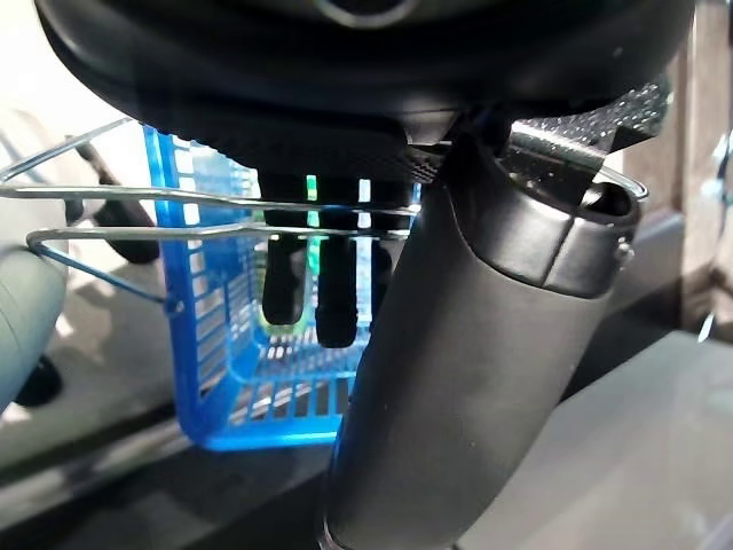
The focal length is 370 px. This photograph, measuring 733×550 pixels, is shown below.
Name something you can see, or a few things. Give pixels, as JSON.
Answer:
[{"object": "wire handle", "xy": [108, 193]}]

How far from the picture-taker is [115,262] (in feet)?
1.780

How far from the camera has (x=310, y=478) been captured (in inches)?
24.90
